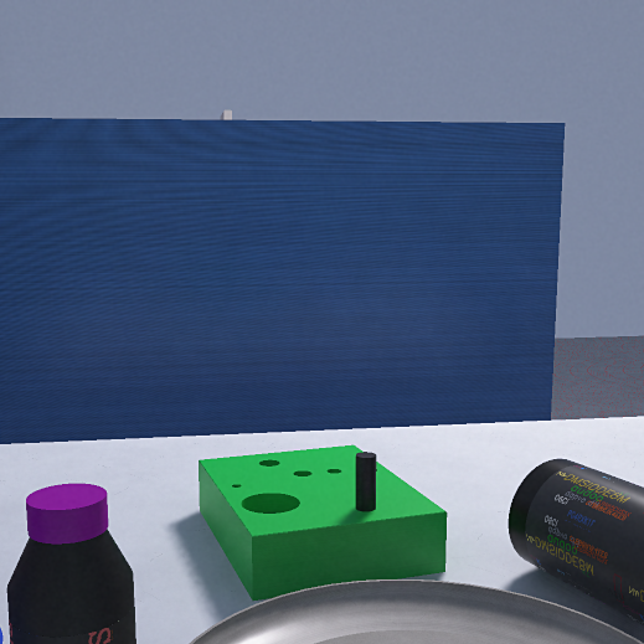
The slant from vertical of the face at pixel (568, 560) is 9°.
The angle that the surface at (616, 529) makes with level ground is 52°.
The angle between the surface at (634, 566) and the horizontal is 75°.
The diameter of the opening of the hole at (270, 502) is 3.6 cm.
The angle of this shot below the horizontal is 8°.
